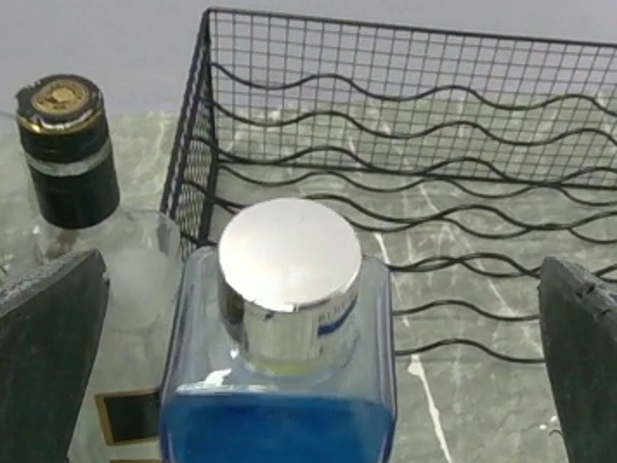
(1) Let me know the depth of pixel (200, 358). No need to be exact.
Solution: About 7 inches from the camera.
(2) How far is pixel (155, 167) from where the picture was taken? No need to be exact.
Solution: It's about 25 inches away.
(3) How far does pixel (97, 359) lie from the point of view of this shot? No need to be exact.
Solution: Depth: 13 inches.
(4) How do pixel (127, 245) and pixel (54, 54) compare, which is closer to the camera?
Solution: Pixel (127, 245) sits closer.
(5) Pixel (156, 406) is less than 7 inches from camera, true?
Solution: No
